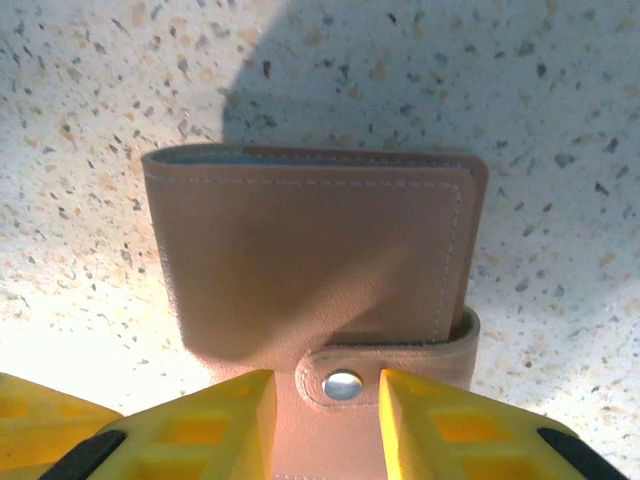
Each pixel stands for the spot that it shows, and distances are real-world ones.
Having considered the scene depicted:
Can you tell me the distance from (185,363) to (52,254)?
0.054 meters

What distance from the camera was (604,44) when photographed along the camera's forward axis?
7.9cm

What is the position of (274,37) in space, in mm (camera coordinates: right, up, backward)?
(-10, 46, -86)

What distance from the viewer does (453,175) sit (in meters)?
0.080

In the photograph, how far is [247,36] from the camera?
8.7cm

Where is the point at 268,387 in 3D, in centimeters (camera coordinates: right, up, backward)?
(-1.1, -3.1, -8.3)

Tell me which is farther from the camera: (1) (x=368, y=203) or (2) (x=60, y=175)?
(2) (x=60, y=175)

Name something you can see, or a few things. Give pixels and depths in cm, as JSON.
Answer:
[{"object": "strap", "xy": [429, 350], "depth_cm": 9.6}, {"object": "speckled bench", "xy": [90, 90], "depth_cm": 9.7}, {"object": "snap", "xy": [344, 385], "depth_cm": 10.0}, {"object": "holder", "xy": [310, 250], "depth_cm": 8.9}]

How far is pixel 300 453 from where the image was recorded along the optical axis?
4.64 inches

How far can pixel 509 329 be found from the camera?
111 mm

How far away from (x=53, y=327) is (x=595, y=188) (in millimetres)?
168

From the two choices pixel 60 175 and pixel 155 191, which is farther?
pixel 60 175

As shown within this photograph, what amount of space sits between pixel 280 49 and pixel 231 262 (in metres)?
0.050

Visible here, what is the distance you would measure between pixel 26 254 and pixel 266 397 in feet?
0.314

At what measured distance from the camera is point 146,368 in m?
0.137

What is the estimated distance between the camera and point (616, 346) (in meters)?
0.109

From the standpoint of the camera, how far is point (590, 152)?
0.088 m
